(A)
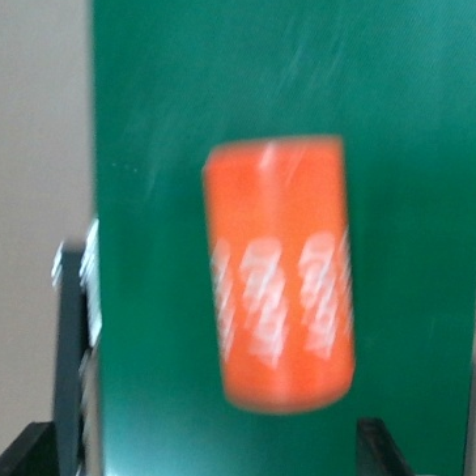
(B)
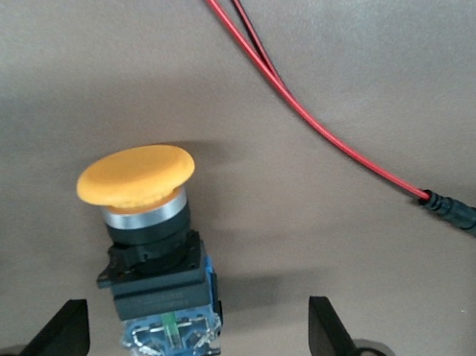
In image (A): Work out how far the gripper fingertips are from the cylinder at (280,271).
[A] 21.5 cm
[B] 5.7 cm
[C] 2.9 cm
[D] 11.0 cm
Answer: B
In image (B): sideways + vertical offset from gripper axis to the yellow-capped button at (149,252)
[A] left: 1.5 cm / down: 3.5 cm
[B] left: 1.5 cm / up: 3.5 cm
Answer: B
